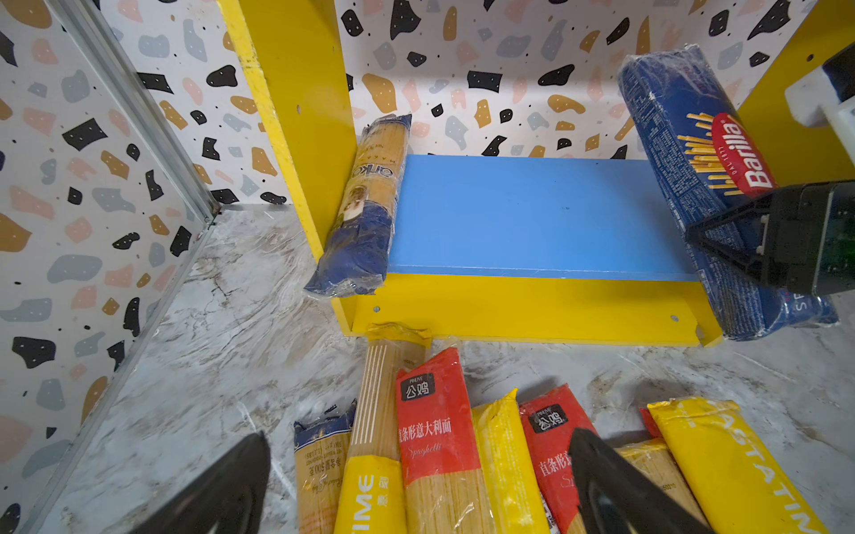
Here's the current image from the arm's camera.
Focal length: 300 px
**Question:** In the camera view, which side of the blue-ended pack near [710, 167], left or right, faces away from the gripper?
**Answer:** Right

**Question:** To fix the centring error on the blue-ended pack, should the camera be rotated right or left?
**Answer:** Right

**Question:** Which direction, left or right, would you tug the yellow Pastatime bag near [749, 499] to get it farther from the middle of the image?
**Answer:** Right

